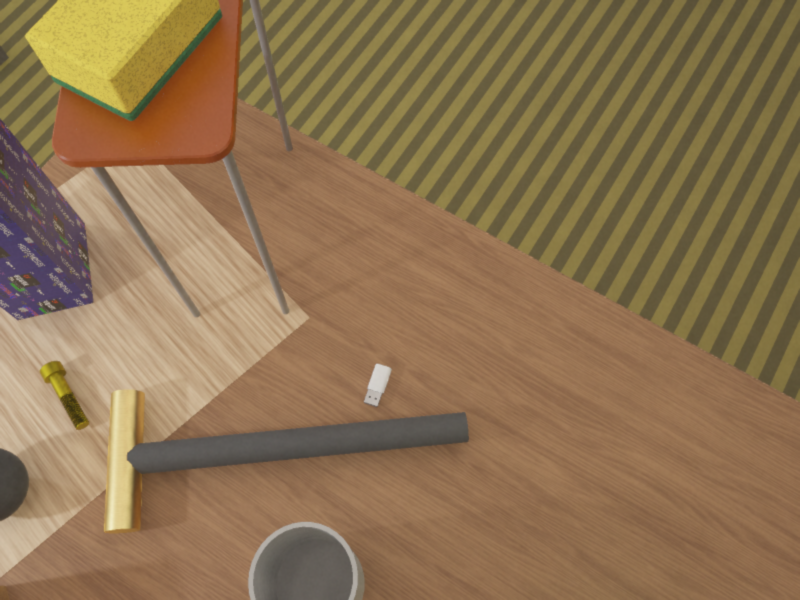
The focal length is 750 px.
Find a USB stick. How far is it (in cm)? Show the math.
Pixel: (377, 385)
Opposite edges: (370, 404), (384, 366)
Span in the image = √((384 - 370)² + (404 - 366)²) = 40 px
Physical span ≈ 3.4 cm
Distance = focal length × physical span / span in the image = 750 × 3.4 / 40 = 63.8 cm
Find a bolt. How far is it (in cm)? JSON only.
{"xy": [64, 392], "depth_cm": 62.7}
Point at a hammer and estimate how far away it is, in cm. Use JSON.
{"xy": [244, 449], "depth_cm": 59.9}
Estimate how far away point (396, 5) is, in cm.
199.4
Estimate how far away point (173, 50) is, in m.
0.416
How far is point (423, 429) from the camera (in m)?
0.605
